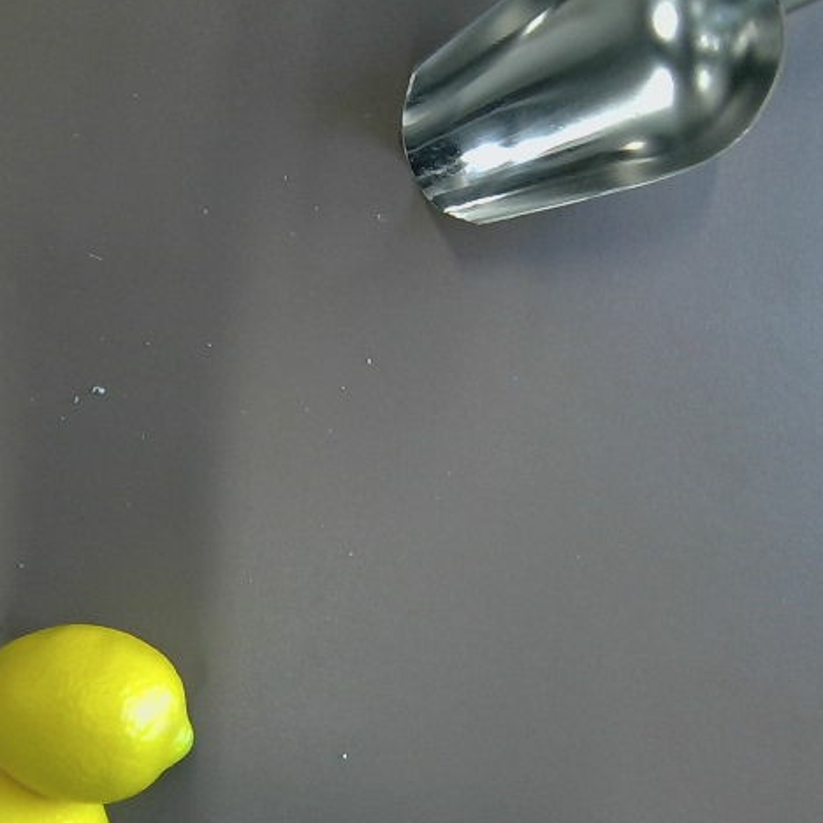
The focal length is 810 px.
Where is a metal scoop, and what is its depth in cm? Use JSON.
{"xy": [600, 94], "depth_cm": 32.8}
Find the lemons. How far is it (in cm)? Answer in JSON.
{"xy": [80, 711], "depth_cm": 31.2}
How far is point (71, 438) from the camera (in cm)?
35.8
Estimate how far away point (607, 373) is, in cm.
35.9
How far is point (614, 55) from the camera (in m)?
0.325
